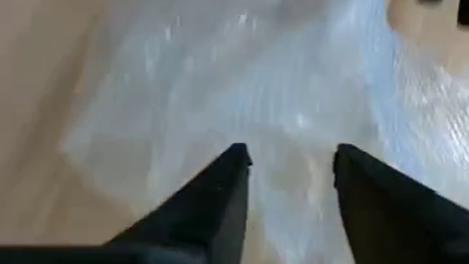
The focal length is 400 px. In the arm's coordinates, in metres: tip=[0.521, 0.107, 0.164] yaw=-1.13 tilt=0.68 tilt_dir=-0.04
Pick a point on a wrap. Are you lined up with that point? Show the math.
Wrap: at (279, 72)
Spot straight below the gripper: (182, 183)
Error right in the image ≈ 0.077 m
Error up in the image ≈ 0.092 m
Image right, in the arm's axes = (cos(yaw), sin(yaw)) = (cos(-1.13), sin(-1.13)) = (0.427, -0.904)
Image up, in the arm's axes = (-sin(yaw), cos(yaw)) = (0.904, 0.427)
Move = error right × image right + error up × image up = 0.077 × (0.427, -0.904) + 0.092 × (0.904, 0.427) = (0.116, -0.030) m
Goal = tip + move = (0.521, 0.107) + (0.116, -0.030) = (0.637, 0.077) m
Distance to move = √(0.116² + (-0.030)²) = 0.120 m
Lined up (within 0.02 m)? 0.120 ≥ 0.02, so no
